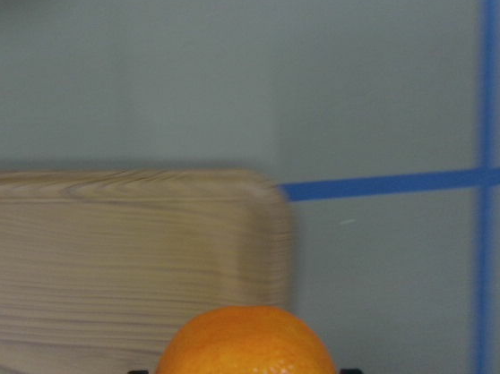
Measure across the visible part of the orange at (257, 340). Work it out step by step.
True span ≈ 6.0 cm
Edge pixels: (171, 340), (320, 340)
Span in pixels = 320 - 171 = 149 px
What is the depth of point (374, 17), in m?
0.23
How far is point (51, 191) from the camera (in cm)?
20.6
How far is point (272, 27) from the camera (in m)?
0.22
